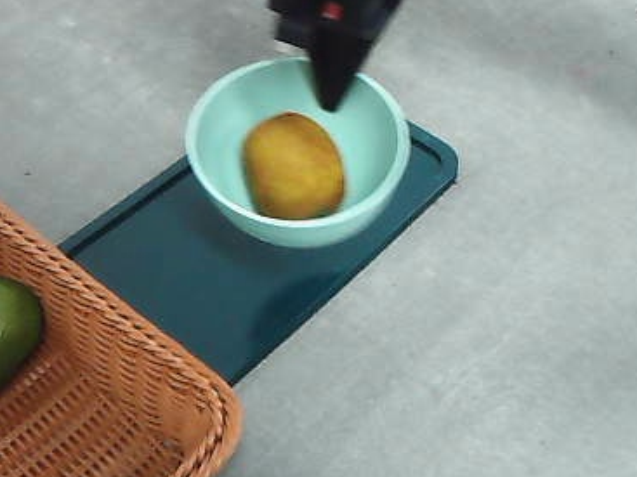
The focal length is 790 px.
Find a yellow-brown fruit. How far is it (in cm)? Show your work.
Position in the image: (294, 163)
Edge pixels: (243, 166), (342, 166)
Apparent span = 342 - 243 = 99 px
Real span ~ 6.3 cm
Depth = focal length * real span / apparent span = 790 * 6.3 / 99 = 50.3 cm
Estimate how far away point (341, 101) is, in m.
0.507
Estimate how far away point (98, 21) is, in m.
0.675
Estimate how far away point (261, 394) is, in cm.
48.0
